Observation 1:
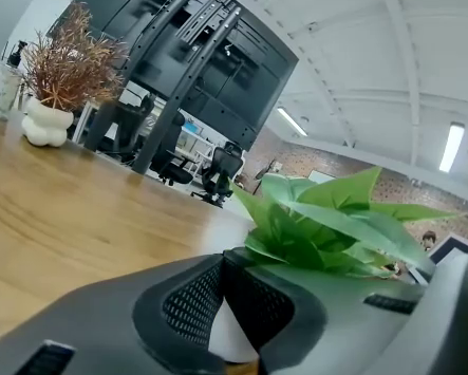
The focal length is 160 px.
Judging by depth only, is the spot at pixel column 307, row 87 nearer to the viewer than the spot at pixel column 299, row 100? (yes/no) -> Yes.
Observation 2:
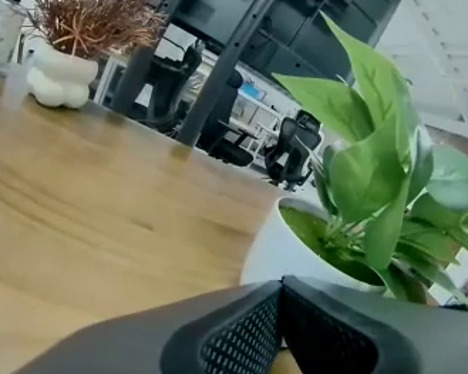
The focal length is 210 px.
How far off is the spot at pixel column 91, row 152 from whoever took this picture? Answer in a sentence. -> The depth is 25 cm.
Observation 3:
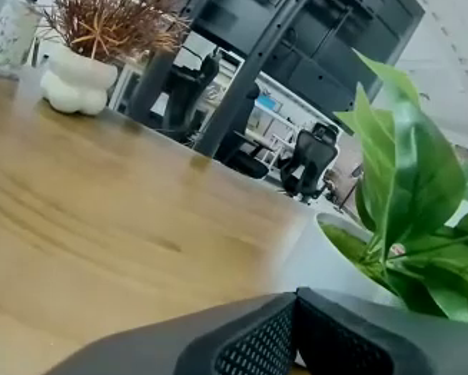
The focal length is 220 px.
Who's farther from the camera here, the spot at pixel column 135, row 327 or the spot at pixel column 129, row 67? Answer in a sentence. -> The spot at pixel column 129, row 67 is the farther one.
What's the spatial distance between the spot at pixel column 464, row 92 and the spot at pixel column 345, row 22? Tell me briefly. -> Around 317 cm, point to point.
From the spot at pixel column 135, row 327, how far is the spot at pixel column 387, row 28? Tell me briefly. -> Looks like 103 cm.
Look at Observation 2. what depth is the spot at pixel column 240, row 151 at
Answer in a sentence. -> The spot at pixel column 240, row 151 sits about 219 cm away.
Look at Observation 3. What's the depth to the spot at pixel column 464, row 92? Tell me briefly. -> Estimated at 179 cm.
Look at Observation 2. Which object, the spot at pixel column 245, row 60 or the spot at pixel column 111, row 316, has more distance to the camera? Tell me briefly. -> Looks like the spot at pixel column 245, row 60.
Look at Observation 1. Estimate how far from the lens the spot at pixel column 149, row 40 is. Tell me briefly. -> About 39 cm.
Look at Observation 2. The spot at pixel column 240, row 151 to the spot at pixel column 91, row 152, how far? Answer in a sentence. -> It comes to 198 cm.
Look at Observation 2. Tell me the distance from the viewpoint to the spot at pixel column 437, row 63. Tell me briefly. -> Depth: 181 cm.
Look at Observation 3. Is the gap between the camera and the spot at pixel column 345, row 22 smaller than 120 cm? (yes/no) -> Yes.
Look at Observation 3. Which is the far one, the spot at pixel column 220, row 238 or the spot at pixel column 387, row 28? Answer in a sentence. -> The spot at pixel column 387, row 28 lies farther out.
